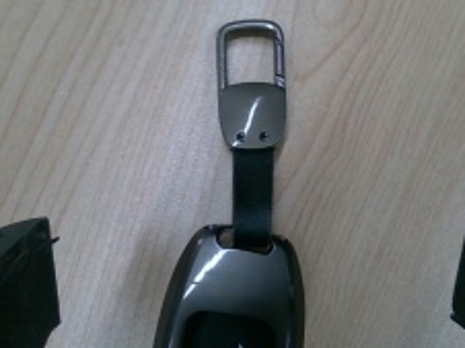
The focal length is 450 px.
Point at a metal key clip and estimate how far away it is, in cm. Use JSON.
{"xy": [252, 103], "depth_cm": 13.3}
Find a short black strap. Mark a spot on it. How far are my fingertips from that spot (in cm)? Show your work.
Where the fingertips would meet: at (244, 240), depth: about 11.4 cm
Short black strap: at (252, 161), depth: about 13.2 cm
Forward = object depth - fingertip depth = 13.2 - 11.4 = 1.8 cm
Right of the fingertips: about 0.4 cm
Down from the fingertips: about -2.2 cm
Total distance = sqrt(forward^2 + right^2 + down^2) = sqrt(1.8^2 + 0.4^2 + (-2.2)^2) = 2.9 cm
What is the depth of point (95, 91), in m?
0.146
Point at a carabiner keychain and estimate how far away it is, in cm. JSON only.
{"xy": [229, 338], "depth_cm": 12.2}
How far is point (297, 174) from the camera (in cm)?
13.9
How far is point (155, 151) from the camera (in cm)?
14.3
